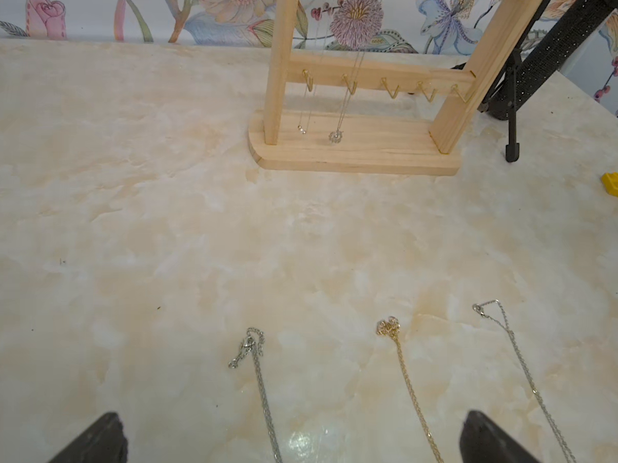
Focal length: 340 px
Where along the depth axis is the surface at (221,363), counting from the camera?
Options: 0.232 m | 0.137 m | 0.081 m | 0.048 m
0.232 m
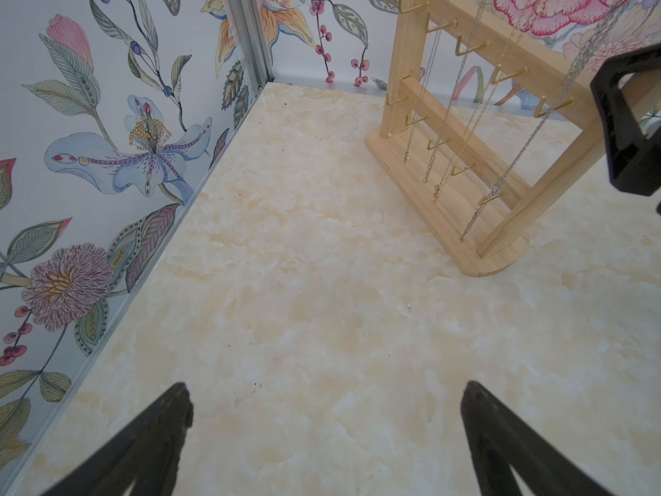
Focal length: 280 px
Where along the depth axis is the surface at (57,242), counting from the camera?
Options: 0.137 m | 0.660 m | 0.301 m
0.301 m
